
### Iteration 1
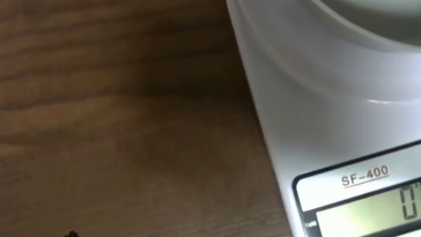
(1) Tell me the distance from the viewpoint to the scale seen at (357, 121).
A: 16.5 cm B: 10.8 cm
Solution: A: 16.5 cm
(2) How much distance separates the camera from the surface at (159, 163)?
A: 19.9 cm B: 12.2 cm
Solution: A: 19.9 cm
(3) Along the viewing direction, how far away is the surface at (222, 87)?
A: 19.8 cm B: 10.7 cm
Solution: A: 19.8 cm

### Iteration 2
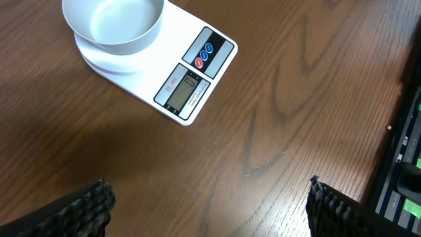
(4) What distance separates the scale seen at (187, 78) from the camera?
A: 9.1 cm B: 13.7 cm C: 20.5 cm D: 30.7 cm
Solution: D: 30.7 cm

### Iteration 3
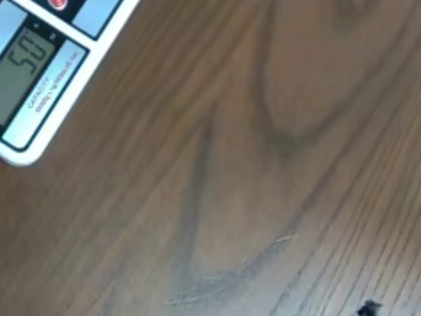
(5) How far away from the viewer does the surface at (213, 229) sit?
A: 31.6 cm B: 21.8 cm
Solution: A: 31.6 cm
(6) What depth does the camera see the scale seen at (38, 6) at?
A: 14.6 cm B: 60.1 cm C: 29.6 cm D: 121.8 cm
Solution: C: 29.6 cm

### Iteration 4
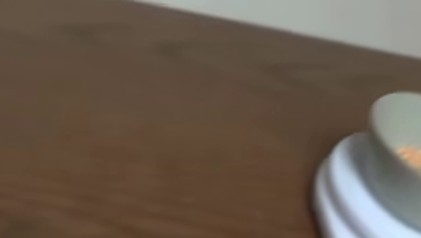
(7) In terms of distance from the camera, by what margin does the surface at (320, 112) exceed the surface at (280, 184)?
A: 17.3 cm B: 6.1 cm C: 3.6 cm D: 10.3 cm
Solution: D: 10.3 cm
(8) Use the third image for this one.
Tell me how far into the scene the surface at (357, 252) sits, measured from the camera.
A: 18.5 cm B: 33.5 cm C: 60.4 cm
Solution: B: 33.5 cm
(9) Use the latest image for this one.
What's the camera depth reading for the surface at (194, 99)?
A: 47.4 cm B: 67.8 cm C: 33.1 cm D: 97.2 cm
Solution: A: 47.4 cm
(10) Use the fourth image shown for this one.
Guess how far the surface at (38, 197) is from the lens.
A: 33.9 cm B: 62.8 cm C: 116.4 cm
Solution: A: 33.9 cm
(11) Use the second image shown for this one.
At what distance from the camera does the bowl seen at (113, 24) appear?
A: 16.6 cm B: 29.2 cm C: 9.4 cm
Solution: B: 29.2 cm
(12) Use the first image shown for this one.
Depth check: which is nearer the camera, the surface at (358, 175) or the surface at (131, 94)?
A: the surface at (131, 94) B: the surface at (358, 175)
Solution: B: the surface at (358, 175)
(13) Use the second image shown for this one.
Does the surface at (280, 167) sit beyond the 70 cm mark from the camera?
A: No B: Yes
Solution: A: No
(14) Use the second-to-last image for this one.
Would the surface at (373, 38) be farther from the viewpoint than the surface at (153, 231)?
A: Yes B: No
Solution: A: Yes
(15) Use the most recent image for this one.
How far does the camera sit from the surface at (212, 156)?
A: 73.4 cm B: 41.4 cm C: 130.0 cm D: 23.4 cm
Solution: B: 41.4 cm
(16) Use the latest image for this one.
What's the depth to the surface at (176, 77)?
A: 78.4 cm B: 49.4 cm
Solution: B: 49.4 cm
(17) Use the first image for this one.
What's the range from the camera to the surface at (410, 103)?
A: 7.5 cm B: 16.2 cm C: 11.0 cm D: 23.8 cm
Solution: B: 16.2 cm
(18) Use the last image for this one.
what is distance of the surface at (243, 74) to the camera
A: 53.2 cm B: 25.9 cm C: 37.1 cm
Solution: A: 53.2 cm
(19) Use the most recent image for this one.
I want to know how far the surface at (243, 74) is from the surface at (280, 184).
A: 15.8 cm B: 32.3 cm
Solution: A: 15.8 cm
